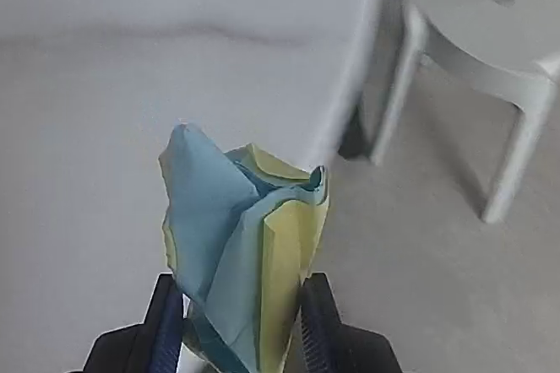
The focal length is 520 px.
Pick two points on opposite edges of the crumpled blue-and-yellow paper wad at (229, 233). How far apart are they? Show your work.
Actual size ≈ 5.8 cm
Edge pixels: (196, 354), (254, 145)
Size in pixels = √((254 - 196)² + (354 - 145)²) = 217 px
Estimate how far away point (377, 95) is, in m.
1.12
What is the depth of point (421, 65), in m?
1.15
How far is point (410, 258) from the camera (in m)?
0.95
